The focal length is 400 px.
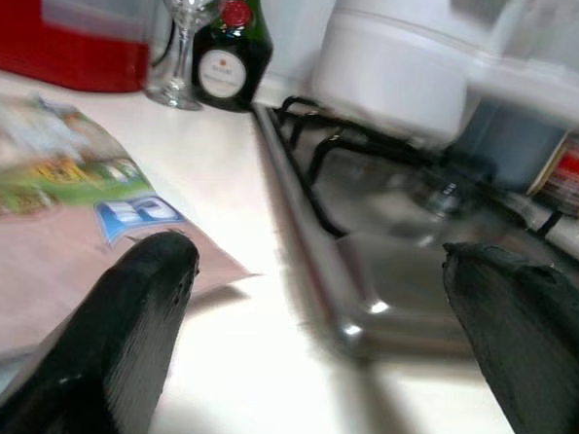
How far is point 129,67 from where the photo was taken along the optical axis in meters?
0.417

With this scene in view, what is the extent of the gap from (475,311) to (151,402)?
7.2cm

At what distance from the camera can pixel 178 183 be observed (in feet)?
0.814

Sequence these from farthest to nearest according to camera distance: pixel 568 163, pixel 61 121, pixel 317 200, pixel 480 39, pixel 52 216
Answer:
pixel 568 163 → pixel 480 39 → pixel 317 200 → pixel 61 121 → pixel 52 216

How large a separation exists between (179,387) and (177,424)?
0.012m

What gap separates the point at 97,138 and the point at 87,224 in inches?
2.78

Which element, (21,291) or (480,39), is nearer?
(21,291)

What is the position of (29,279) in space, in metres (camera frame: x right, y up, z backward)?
(-0.074, -0.018, -0.110)

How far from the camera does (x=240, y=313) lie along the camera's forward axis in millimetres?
149

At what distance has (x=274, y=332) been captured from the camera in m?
0.146

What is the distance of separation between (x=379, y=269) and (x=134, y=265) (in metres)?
0.126

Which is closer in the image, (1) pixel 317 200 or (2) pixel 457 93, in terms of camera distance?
(1) pixel 317 200

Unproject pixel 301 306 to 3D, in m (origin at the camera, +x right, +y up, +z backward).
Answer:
(0.005, -0.038, -0.166)

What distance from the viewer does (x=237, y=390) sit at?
0.388 ft

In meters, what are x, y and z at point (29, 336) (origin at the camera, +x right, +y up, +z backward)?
(-0.068, -0.031, -0.101)

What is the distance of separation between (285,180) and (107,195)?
0.153 m

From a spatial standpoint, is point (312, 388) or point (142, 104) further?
point (142, 104)

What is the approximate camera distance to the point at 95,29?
0.363m

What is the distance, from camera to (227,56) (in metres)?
0.474

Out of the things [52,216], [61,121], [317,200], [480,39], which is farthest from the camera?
[480,39]

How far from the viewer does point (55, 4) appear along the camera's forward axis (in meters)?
0.341

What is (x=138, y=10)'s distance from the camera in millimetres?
399

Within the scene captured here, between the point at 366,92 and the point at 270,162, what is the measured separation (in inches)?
5.13
